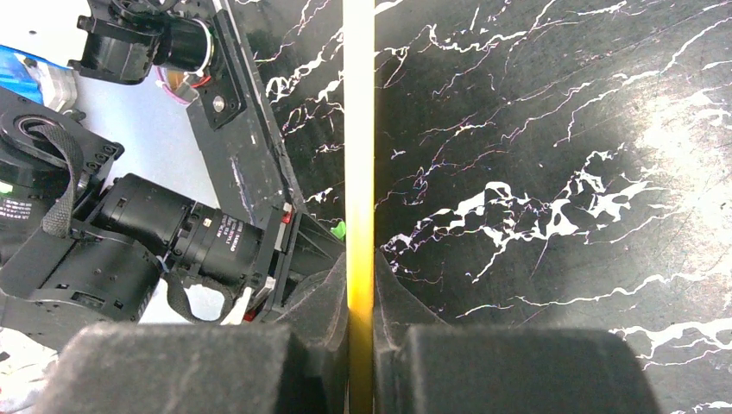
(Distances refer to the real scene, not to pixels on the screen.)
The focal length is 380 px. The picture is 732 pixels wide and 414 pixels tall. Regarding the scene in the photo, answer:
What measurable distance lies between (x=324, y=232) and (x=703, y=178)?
0.279 metres

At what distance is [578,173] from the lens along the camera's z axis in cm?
27.2

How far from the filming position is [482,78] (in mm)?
300

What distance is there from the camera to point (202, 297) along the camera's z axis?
1.846ft

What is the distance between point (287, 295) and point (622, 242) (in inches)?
9.63

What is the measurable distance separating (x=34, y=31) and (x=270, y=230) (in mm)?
275

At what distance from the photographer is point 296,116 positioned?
1.359 feet

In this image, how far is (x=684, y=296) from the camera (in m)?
0.248

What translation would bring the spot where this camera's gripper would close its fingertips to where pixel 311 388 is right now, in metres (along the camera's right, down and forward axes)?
(0.000, 0.007, -0.099)

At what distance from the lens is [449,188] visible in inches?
12.94

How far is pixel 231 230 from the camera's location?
0.281m

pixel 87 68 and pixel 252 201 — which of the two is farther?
pixel 252 201

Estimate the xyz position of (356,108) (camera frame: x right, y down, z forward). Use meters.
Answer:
(-0.002, -0.022, 0.079)

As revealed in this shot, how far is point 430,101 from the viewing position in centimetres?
32.6

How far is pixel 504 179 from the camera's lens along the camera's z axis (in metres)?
0.302

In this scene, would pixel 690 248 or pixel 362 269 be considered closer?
pixel 362 269

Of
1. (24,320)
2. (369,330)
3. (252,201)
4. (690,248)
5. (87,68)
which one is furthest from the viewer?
(252,201)

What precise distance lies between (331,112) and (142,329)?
1.215ft

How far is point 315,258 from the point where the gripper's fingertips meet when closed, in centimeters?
18.7

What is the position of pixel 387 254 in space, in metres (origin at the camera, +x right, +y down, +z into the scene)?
(0.021, 0.044, 0.375)

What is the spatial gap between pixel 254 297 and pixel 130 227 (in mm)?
95

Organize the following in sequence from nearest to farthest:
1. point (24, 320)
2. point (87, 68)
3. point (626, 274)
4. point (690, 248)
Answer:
point (24, 320) < point (690, 248) < point (626, 274) < point (87, 68)

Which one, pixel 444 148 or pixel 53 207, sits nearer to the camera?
pixel 53 207

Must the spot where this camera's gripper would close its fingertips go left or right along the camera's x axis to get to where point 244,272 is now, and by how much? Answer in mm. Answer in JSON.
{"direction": "left", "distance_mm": 83}

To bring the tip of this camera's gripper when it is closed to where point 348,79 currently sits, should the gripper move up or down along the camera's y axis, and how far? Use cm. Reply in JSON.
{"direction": "up", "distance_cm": 4.5}

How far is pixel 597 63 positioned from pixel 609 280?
155 millimetres

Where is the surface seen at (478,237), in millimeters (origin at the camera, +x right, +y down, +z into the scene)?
(96, 23, 321)
